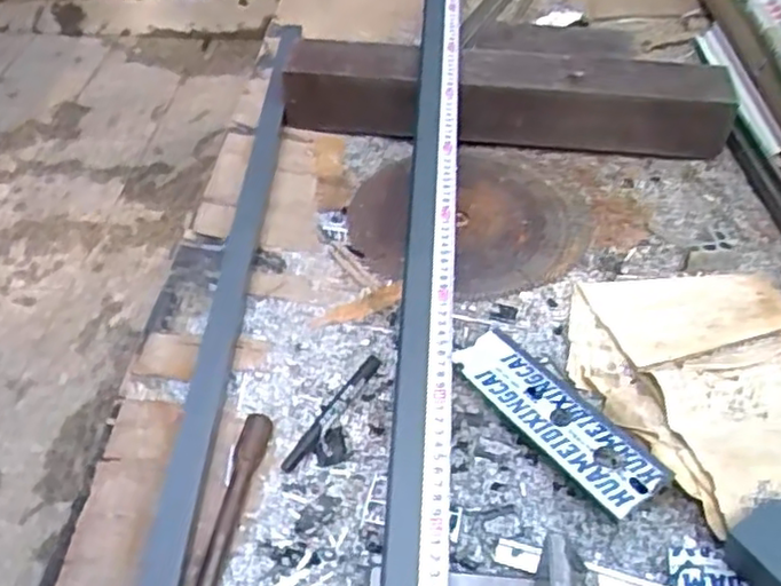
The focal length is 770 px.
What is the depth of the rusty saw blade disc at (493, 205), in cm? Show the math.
Edges: (356, 191), (578, 257)
Real size ≈ 25.8 cm
Size in the image = √((578 − 356)² + (257 − 191)²) = 232 px
Depth = focal length × real size ÷ size in the image = 770 × 25.8 ÷ 232 = 85.6 cm
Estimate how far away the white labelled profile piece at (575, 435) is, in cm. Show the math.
Edges: (475, 342), (647, 500)
Real size ≈ 19.9 cm
Size in the image = √((647 − 475)² + (500 − 342)²) = 234 px
Depth = focal length × real size ÷ size in the image = 770 × 19.9 ÷ 234 = 65.5 cm
